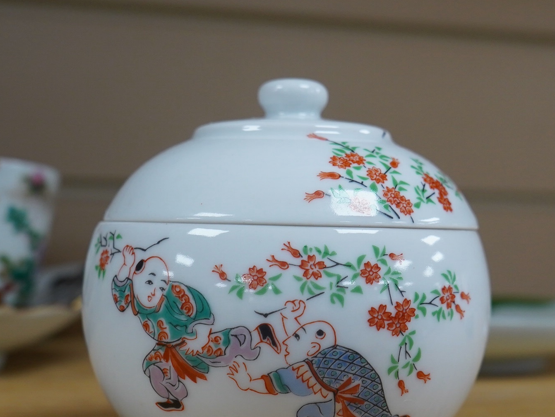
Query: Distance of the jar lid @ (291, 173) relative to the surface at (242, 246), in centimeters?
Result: 2.2 centimeters
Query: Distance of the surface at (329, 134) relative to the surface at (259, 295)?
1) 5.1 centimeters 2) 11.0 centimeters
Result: 1
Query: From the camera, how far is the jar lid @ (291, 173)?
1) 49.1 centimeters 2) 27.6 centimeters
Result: 2
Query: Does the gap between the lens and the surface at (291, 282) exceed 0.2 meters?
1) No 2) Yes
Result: 2
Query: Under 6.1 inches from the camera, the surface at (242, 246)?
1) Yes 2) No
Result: 2
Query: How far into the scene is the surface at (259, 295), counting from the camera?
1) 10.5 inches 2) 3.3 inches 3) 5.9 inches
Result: 1
